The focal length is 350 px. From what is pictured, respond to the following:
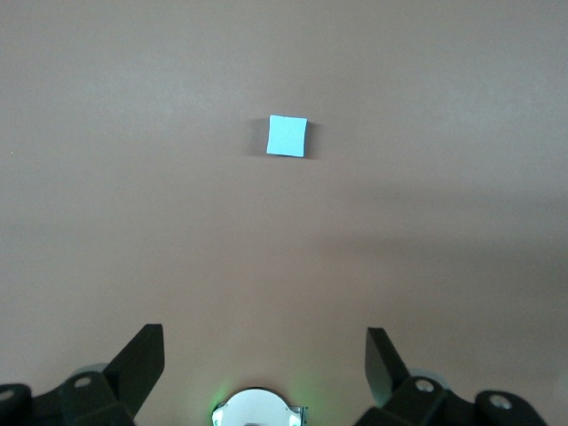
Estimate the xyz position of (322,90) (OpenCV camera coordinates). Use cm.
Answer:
(6.1, -21.5, 58.6)

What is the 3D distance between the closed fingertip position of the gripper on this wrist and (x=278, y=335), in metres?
0.56

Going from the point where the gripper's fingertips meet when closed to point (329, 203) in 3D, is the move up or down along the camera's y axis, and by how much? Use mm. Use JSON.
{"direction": "up", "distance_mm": 86}

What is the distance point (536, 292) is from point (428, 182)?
30.9cm

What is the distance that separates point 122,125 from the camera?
60.5 cm

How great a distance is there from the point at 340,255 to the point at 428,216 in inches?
6.90

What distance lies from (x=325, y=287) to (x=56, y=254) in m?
0.53

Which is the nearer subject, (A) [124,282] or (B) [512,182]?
(B) [512,182]

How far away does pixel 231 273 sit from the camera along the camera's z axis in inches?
26.09

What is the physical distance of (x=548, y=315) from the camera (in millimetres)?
665

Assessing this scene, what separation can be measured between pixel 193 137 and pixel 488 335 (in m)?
0.68

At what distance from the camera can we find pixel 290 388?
0.72 metres

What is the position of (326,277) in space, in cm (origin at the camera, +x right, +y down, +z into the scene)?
(7.5, 11.6, 65.9)

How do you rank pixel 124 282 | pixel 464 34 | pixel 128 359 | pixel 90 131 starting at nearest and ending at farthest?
pixel 128 359, pixel 464 34, pixel 90 131, pixel 124 282

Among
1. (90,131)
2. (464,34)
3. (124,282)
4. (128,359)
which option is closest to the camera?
(128,359)

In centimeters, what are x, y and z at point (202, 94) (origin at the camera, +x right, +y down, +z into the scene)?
(-14.5, -21.1, 59.1)

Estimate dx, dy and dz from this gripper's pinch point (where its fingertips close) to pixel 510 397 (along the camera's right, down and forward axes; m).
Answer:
(0.074, -0.011, -0.068)

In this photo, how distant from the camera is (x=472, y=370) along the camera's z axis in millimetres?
694

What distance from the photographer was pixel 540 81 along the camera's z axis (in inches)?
22.51

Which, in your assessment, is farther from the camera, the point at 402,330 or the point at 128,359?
the point at 402,330

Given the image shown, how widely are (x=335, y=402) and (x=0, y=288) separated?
71.7 cm

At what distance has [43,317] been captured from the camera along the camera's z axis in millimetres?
691

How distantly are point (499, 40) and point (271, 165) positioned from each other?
429mm

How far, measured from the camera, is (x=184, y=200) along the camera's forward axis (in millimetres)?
633

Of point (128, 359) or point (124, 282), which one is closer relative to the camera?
point (128, 359)

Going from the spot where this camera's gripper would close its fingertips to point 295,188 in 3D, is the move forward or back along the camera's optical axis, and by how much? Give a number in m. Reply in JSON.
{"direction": "forward", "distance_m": 0.459}

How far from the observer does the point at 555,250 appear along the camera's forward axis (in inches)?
25.02
